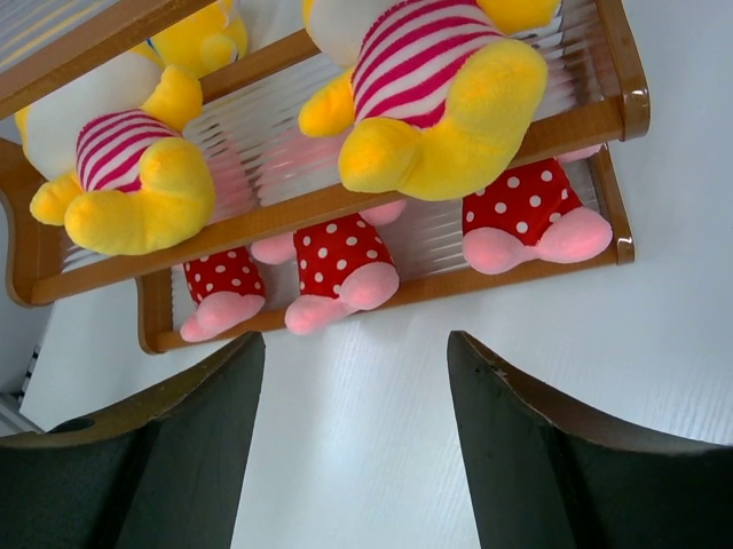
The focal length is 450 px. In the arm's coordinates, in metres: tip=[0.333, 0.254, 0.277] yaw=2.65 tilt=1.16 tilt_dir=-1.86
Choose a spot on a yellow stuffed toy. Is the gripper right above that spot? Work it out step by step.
Yellow stuffed toy: pixel (439, 92)
Going straight down, the gripper lands at: (483, 369)
Gap right in the picture ≈ 0.024 m, after correcting for the viewing angle (in raw pixels, the point is left of the landing spot)
Gap up in the picture ≈ 0.107 m
Picture right, in the arm's axes = (cos(yaw), sin(yaw)) = (cos(2.65), sin(2.65)) = (-0.882, 0.472)
Picture up, in the arm's axes = (-sin(yaw), cos(yaw)) = (-0.472, -0.882)
Move = gap right × picture right + gap up × picture up = 0.024 × (-0.882, 0.472) + 0.107 × (-0.472, -0.882) = (-0.072, -0.083) m
Target = tip + move = (0.333, 0.254) + (-0.072, -0.083) = (0.261, 0.171) m
Length of the move = √((-0.072)² + (-0.083)²) = 0.110 m
Lined up (within 0.02 m)? 0.110 ≥ 0.02, so no
